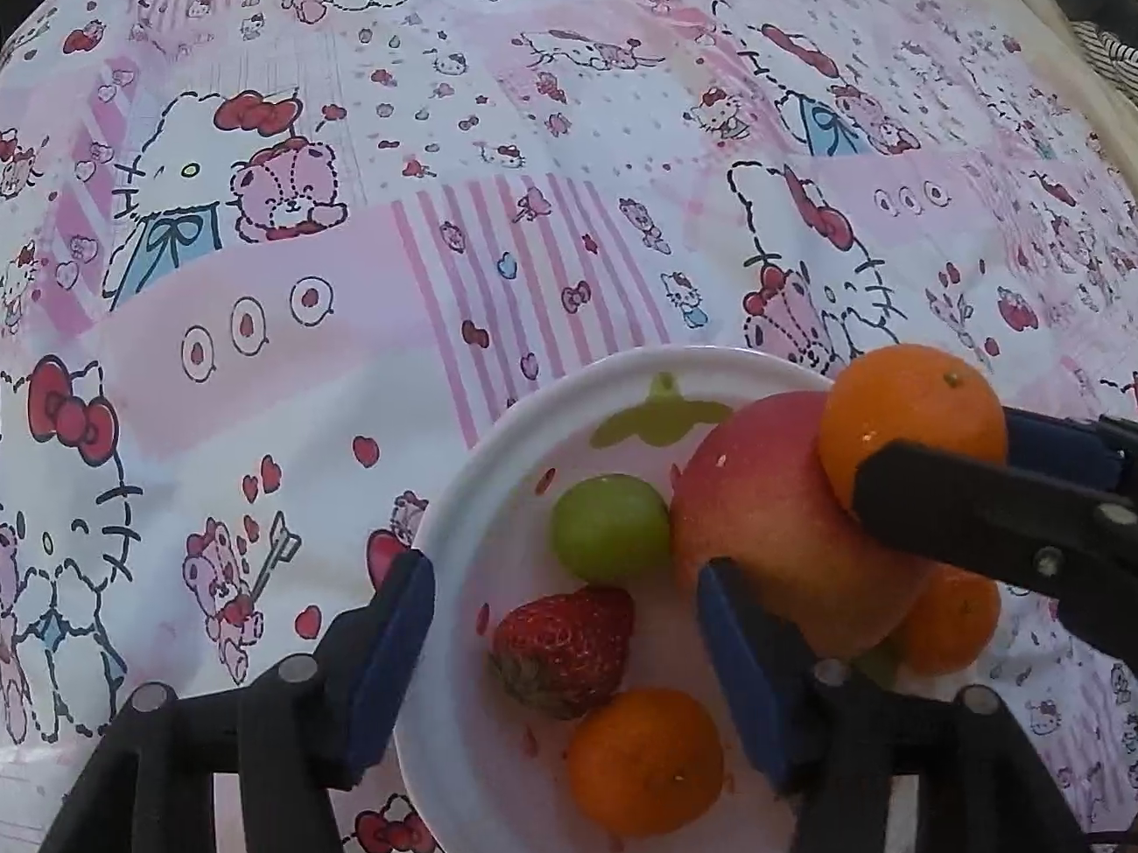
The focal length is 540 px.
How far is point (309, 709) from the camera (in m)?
0.07
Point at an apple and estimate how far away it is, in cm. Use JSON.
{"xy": [771, 513], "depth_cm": 11.4}
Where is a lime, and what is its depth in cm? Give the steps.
Location: (610, 527)
Opposite edges: (550, 530), (670, 530)
Size in the image = 670 - 550 = 120 px
True size: about 3.3 cm
Depth = focal length * true size / size in the image = 540 * 3.3 / 120 = 14.8 cm
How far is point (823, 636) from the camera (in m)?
0.11
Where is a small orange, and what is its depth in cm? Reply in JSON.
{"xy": [645, 758], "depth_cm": 11.2}
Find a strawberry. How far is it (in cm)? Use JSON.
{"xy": [565, 648], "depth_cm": 12.2}
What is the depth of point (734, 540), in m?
0.12
